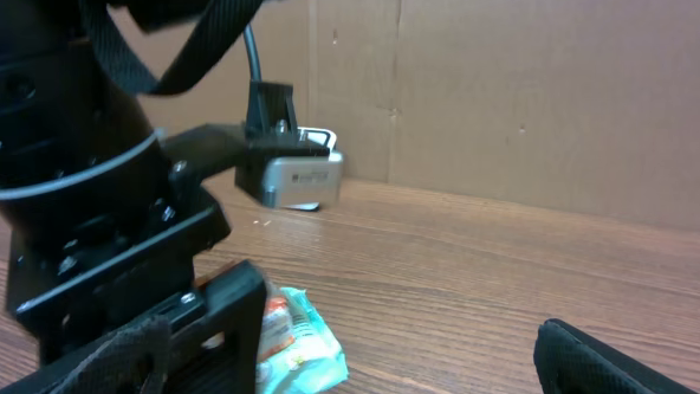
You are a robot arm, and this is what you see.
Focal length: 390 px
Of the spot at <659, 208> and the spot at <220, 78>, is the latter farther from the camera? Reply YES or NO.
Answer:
YES
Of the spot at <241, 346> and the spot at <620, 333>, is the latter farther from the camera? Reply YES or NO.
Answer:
YES
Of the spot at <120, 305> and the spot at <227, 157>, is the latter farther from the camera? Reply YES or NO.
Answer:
YES
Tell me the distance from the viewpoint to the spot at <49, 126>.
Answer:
118 mm
